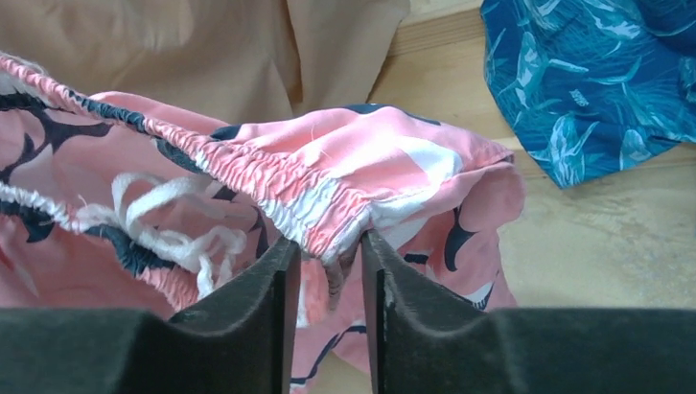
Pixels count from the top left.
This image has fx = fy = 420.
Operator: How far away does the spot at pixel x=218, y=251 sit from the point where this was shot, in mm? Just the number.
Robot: 178
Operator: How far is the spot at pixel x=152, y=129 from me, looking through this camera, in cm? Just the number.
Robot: 15.5
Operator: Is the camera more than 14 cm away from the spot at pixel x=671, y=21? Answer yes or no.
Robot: Yes
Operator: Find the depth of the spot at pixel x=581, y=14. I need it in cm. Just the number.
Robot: 41.7
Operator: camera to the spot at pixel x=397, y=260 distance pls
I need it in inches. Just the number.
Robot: 4.4
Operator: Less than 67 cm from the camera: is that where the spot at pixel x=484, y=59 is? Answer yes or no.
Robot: Yes
